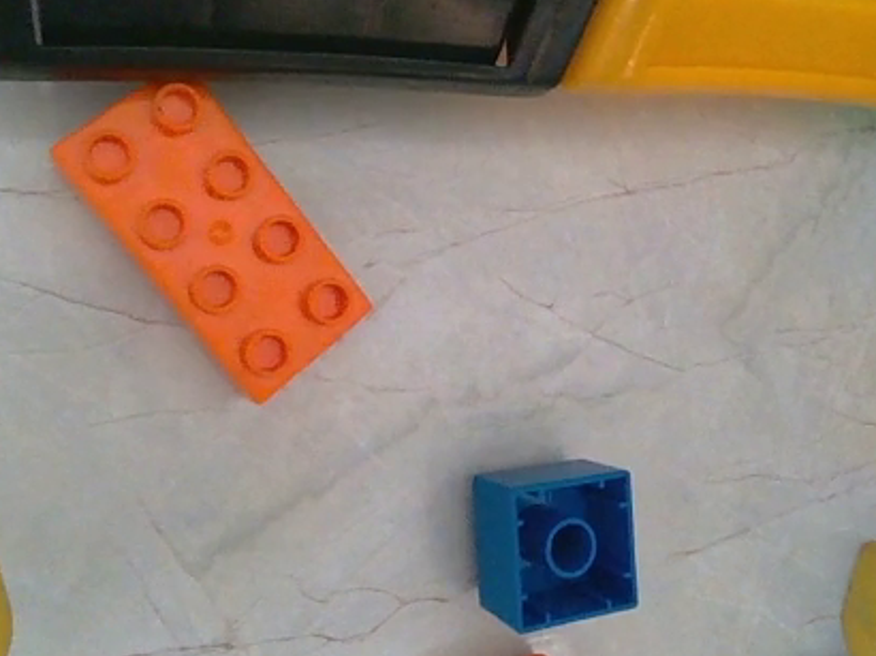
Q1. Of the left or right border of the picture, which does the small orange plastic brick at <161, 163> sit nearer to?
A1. Left.

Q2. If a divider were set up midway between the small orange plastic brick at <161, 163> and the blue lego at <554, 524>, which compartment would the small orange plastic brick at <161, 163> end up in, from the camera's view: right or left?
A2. Left.

